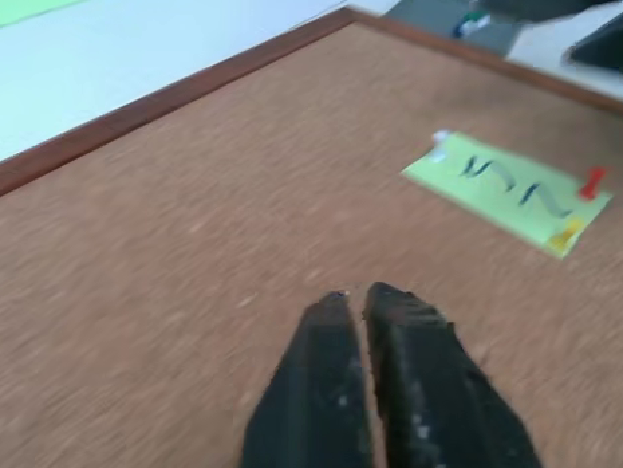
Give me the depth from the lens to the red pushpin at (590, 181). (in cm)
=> 24.0 centimeters
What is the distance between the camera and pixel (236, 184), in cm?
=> 22.1 centimeters
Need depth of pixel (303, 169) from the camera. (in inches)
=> 9.1 inches
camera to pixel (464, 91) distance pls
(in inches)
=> 11.8 inches
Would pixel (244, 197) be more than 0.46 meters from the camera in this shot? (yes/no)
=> no
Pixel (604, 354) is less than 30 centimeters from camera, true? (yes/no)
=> yes
